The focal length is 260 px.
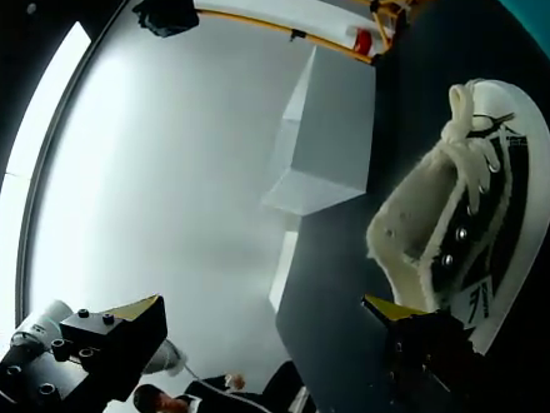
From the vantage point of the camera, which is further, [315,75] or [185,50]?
[185,50]

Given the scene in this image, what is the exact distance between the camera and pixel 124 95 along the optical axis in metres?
1.604

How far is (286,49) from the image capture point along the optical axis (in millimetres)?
1812

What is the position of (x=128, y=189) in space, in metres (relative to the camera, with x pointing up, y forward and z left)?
(0.114, 1.557, 0.970)

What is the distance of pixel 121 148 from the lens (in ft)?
5.153

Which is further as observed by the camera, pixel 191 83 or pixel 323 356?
pixel 191 83

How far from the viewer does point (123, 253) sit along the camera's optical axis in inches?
59.75

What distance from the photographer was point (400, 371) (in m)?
0.067

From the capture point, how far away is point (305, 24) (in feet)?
6.185

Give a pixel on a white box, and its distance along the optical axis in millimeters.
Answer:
(331, 143), 441 millimeters

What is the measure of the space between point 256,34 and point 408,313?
2.230 meters

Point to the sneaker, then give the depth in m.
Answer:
(474,213), 0.126 m

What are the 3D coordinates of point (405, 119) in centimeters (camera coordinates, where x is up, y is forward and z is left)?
(13.2, 35.3, -20.0)

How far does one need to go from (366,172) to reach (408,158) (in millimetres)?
117

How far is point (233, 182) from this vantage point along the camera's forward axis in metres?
1.672

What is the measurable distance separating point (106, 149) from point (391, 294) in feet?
6.219

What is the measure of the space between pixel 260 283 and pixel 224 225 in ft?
1.434

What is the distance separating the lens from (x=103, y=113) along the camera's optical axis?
1.569 m

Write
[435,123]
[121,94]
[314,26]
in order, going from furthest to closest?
[314,26] → [121,94] → [435,123]
